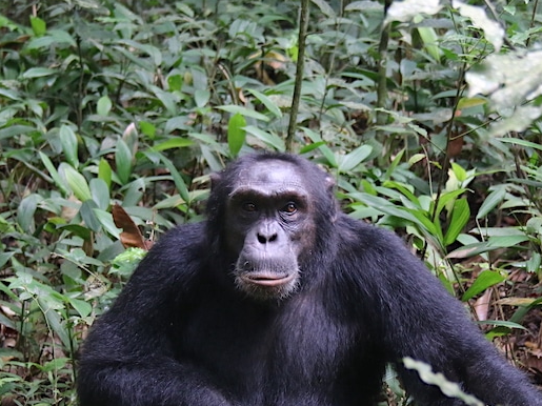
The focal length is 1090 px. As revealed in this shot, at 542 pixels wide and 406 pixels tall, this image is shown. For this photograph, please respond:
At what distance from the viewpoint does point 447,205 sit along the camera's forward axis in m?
5.73

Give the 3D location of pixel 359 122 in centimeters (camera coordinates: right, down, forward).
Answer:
(64, -58, 796)

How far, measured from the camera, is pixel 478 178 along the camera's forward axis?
6.97m

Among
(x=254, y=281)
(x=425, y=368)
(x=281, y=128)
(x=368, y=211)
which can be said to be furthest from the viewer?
(x=281, y=128)

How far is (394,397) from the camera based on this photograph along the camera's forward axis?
17.3 feet

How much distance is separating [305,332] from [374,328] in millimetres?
293

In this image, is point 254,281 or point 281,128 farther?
point 281,128

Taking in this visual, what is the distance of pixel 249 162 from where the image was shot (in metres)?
4.76

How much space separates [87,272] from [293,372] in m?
1.68

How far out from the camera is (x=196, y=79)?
7.34 m

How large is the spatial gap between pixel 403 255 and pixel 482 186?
8.07 feet

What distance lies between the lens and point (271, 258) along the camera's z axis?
439 cm

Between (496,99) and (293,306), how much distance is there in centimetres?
284

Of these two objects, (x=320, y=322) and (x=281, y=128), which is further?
(x=281, y=128)

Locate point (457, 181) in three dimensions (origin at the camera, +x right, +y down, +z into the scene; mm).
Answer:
(972, -113, 5679)

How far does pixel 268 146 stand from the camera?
21.1ft

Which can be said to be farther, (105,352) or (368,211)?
(368,211)

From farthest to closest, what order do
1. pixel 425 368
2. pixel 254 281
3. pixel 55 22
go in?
pixel 55 22 > pixel 254 281 > pixel 425 368

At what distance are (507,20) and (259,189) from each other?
8.94 ft

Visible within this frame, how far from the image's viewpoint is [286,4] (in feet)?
29.5

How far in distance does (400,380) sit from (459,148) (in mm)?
2406

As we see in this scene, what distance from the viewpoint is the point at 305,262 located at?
15.4 feet

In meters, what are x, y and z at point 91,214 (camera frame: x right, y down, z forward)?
(-0.94, 0.06, 5.77)
